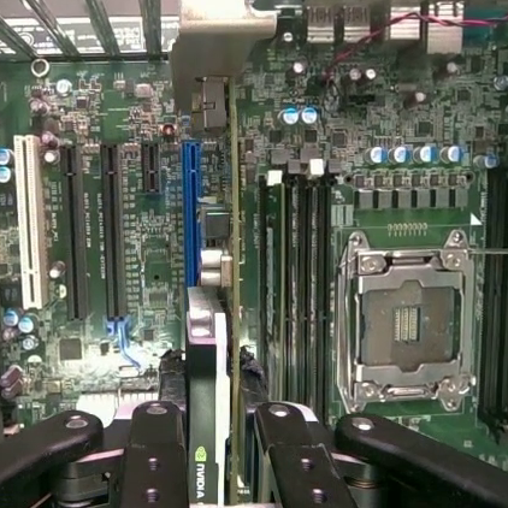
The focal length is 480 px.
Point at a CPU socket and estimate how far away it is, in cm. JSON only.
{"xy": [405, 300], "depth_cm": 25.5}
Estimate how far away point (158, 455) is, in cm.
8.7
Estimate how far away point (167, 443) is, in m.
0.092
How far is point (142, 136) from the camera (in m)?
0.243
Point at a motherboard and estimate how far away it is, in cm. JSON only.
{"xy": [399, 172], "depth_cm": 25.0}
